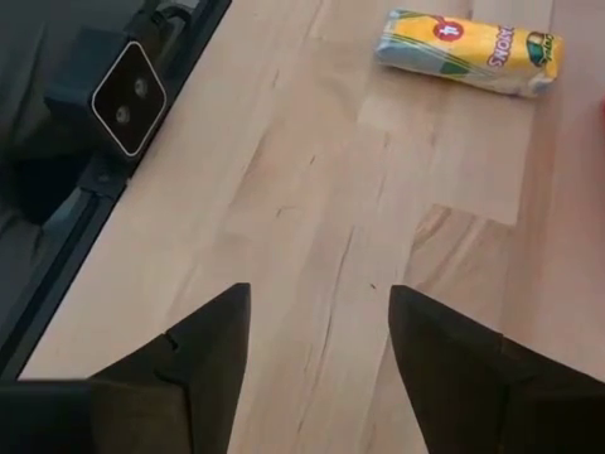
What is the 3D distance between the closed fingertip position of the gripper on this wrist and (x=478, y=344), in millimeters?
45

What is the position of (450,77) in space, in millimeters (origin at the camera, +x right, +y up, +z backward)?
(83, 83, -232)

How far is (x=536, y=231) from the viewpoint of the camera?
0.674ft

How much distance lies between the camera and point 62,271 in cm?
19.5

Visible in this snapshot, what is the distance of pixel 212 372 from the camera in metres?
0.069

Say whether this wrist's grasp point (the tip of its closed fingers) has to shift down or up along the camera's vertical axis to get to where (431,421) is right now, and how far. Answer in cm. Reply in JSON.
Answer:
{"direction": "down", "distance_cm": 2.0}

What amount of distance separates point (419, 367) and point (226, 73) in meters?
0.209

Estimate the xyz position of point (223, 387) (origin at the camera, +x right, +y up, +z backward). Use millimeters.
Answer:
(-15, -31, -77)

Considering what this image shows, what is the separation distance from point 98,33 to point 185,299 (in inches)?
5.07

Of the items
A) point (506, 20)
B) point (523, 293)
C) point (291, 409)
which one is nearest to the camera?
point (291, 409)

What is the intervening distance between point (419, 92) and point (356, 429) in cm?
18.0

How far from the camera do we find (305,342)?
18.4 centimetres

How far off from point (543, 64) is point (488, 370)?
20.7 centimetres

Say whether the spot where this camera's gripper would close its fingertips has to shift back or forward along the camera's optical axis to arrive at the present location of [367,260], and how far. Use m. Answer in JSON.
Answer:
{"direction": "forward", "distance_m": 0.089}

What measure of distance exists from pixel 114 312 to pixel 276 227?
3.42 inches

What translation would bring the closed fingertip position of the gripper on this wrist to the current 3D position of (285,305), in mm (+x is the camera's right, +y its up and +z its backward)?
(-14, -17, -81)

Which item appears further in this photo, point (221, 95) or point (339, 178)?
point (221, 95)

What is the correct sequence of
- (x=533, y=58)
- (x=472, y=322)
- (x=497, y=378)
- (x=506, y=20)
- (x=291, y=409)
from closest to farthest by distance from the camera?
(x=497, y=378) → (x=472, y=322) → (x=291, y=409) → (x=533, y=58) → (x=506, y=20)

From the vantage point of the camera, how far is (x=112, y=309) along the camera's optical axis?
0.188m

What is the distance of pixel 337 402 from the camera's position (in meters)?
0.174

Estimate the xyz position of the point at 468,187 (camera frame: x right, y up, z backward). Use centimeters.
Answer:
(8.5, 2.0, -21.4)

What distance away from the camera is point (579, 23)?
0.260m

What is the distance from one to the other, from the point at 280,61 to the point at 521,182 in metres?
0.151

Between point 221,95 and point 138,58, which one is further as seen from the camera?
point 221,95

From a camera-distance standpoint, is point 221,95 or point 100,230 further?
point 221,95

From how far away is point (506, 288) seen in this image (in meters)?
0.194

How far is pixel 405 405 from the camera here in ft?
0.571
